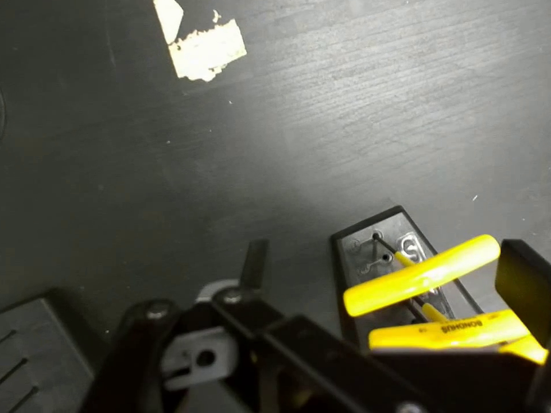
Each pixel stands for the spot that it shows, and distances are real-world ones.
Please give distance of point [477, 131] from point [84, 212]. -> I'd say 11.1 in.
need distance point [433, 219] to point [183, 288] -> approx 7.4 in
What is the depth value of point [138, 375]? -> Approximately 3.4 in.
